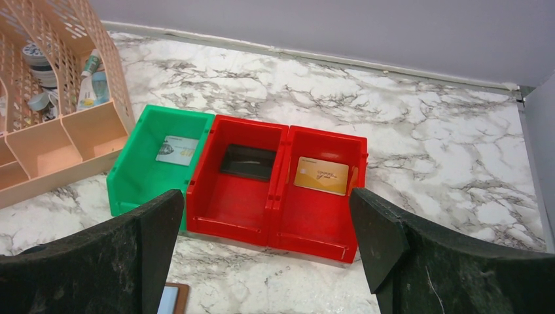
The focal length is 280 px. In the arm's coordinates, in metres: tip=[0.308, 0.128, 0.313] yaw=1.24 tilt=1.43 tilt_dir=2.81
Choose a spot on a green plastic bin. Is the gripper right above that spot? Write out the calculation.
Green plastic bin: pixel (143, 176)
Where the gripper would land: (278, 282)
Error right in the picture ≈ -0.222 m
Error up in the picture ≈ 0.164 m
Picture right, in the arm's axes = (cos(yaw), sin(yaw)) = (cos(1.24), sin(1.24)) = (0.325, 0.946)
Picture up, in the arm's axes = (-sin(yaw), cos(yaw)) = (-0.946, 0.325)
Move = error right · picture right + error up · picture up = -0.222 · (0.325, 0.946) + 0.164 · (-0.946, 0.325) = (-0.227, -0.157) m
Target = tip + move = (0.308, 0.128) + (-0.227, -0.157) = (0.081, -0.029) m
Length of the move = √((-0.227)² + (-0.157)²) = 0.276 m
Lined up (within 0.02 m)? 0.276 ≥ 0.02, so no
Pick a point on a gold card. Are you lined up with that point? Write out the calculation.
Gold card: pixel (322, 176)
Where the gripper would land: (278, 282)
Error right in the picture ≈ 0.078 m
Error up in the picture ≈ 0.163 m
Picture right, in the arm's axes = (cos(yaw), sin(yaw)) = (cos(1.24), sin(1.24)) = (0.325, 0.946)
Picture up, in the arm's axes = (-sin(yaw), cos(yaw)) = (-0.946, 0.325)
Move = error right · picture right + error up · picture up = 0.078 · (0.325, 0.946) + 0.163 · (-0.946, 0.325) = (-0.129, 0.127) m
Target = tip + move = (0.308, 0.128) + (-0.129, 0.127) = (0.179, 0.255) m
Length of the move = √((-0.129)² + 0.127²) = 0.181 m
Lined up (within 0.02 m)? 0.181 ≥ 0.02, so no
